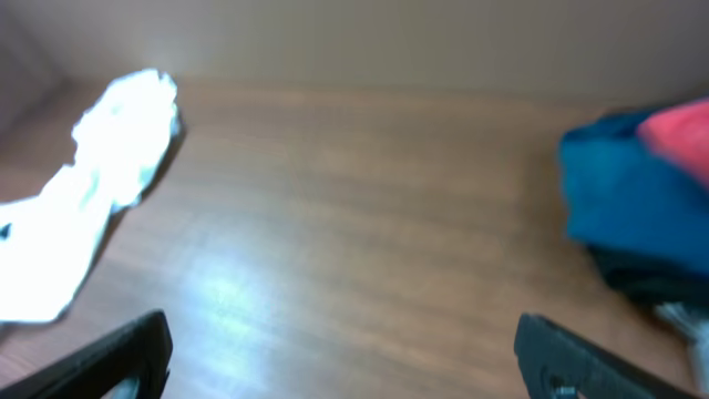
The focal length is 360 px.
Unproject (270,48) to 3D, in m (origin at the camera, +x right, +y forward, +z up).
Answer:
(-0.131, 0.584, 0.244)

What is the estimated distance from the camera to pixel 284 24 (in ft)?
1.765

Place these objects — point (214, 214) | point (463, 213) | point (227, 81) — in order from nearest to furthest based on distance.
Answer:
point (463, 213) → point (214, 214) → point (227, 81)

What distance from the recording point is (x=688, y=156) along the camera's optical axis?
274 millimetres

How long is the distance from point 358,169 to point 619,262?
0.972 ft

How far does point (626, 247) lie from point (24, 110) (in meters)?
1.096

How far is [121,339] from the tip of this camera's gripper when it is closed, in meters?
0.052

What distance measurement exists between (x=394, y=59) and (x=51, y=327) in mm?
551

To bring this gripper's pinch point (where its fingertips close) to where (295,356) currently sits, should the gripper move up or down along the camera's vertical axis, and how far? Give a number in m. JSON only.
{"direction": "down", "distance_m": 0.114}

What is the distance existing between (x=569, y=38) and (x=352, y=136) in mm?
289

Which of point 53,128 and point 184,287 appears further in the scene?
point 53,128

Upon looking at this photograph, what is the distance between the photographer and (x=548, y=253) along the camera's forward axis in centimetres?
35.2

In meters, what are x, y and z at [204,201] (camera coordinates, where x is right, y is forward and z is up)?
(-0.202, 0.494, -0.004)

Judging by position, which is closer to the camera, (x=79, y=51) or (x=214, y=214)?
(x=214, y=214)

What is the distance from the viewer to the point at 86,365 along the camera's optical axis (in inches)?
2.53

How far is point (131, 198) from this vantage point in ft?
1.689

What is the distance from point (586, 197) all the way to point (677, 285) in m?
0.088

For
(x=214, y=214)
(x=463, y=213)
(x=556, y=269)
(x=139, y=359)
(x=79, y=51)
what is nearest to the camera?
(x=139, y=359)

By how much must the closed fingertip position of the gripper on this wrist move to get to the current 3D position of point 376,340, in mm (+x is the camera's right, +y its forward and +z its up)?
(23, 238, -97)

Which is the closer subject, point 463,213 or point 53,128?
point 463,213

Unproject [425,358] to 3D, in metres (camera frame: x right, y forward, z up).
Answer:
(0.066, 0.315, -0.141)

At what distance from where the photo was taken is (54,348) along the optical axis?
0.394m

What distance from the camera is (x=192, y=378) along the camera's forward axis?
344 millimetres

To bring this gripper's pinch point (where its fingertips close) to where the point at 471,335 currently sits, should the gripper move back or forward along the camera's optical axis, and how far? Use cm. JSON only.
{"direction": "forward", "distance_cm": 22.5}

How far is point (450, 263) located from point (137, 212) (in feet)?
1.408

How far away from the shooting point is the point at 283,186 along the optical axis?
48.1 centimetres

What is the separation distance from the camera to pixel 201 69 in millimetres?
684
